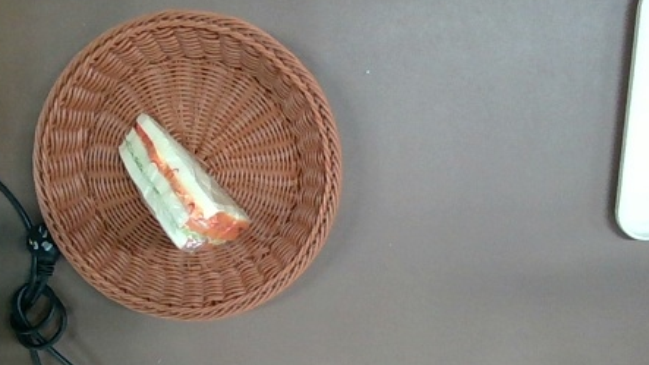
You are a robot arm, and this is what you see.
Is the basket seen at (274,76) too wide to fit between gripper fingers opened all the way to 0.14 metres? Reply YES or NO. YES.
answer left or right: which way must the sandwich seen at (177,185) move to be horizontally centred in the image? right
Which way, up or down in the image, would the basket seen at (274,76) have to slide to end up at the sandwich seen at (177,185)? down
